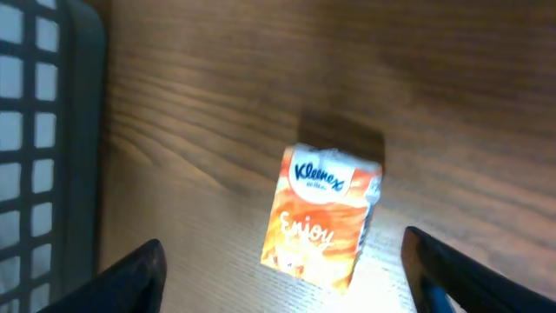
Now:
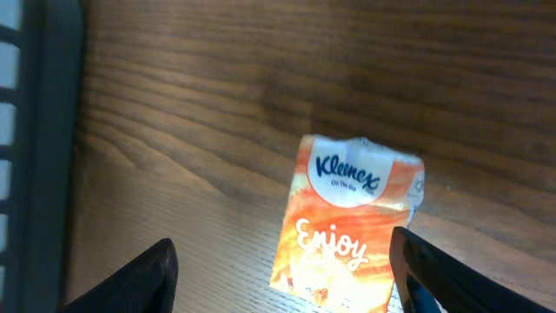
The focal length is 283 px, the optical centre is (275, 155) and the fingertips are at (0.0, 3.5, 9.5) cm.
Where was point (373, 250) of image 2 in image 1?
[338, 236]
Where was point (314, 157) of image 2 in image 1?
[294, 165]
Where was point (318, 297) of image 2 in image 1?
[296, 272]
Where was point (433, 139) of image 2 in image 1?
[391, 149]
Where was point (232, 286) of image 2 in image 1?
[234, 263]
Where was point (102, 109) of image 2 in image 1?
[123, 114]
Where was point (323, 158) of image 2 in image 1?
[300, 165]
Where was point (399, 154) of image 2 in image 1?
[360, 162]
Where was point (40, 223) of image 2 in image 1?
[76, 209]
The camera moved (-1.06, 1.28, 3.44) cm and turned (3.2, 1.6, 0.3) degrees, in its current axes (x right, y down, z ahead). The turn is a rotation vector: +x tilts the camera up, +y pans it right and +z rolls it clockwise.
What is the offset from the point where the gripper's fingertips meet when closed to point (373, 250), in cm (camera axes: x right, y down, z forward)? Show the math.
In image 1: (338, 236)
Lens distortion: small
Corrected for the turn = (338, 236) rotated by (-3.2, -1.6, -0.3) degrees = (331, 253)
Disparity in x = 331 - 373 = -42 px
Pixels from centre = 331 - 275 = 56 px
Depth = (focal length * move right - pixels from centre * move ahead) / disparity = (283 * (-1.06) - 56 * 3.44) / (-42) = (-299.98 - 192.64) / (-42) = -492.62 / (-42) = 11.7 cm
Right of the camera = (x - centre x) * depth / focal length = (373 - 275) * 11.7 / 283 = 4.1 cm
Down from the camera = (y - centre y) * depth / focal length = (250 - 155) * 11.7 / 283 = 3.9 cm
Offset = (right, down, depth) - fingertips = (4.1, 3.9, 11.7) - (0.0, 3.5, 9.5) = (4.1, 0.4, 2.2) cm
Between the fingers? no
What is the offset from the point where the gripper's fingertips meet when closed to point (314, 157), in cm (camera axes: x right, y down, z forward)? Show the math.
In image 1: (294, 165)
Lens distortion: small
Corrected for the turn = (294, 165) rotated by (-3.2, -1.6, -0.3) degrees = (286, 181)
Disparity in x = 286 - 314 = -28 px
Pixels from centre = 286 - 275 = 11 px
Depth = (focal length * move right - pixels from centre * move ahead) / disparity = (283 * (-1.06) - 11 * 3.44) / (-28) = (-299.98 - 37.84) / (-28) = -337.82 / (-28) = 12.1 cm
Right of the camera = (x - centre x) * depth / focal length = (314 - 275) * 12.1 / 283 = 1.7 cm
Down from the camera = (y - centre y) * depth / focal length = (157 - 155) * 12.1 / 283 = 0.1 cm
Offset = (right, down, depth) - fingertips = (1.7, 0.1, 12.1) - (0.0, 3.5, 9.5) = (1.7, -3.4, 2.6) cm
Between the fingers? no
